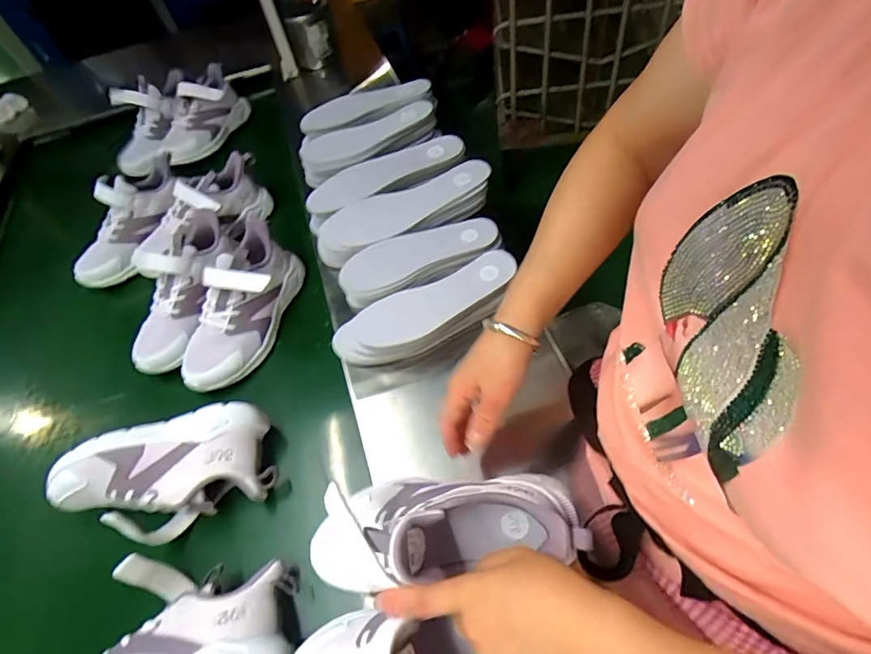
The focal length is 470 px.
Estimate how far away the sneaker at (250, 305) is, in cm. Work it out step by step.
Edges: (265, 222), (187, 387)
Real span parallel to the image plane: about 23.0 cm
Apparent span = sqrt((265 - 187)^2 + (387 - 222)^2) = 183 px
Distance = focal length * real span / apparent span = 470 * 23.0 / 183 = 59.1 cm
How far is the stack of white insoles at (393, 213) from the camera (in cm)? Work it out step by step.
Edges: (316, 244), (490, 176)
Real span parallel to the image plane: about 25.6 cm
Apparent span = sqrt((490 - 316)^2 + (244 - 176)^2) = 187 px
Distance = focal length * real span / apparent span = 470 * 25.6 / 187 = 64.3 cm
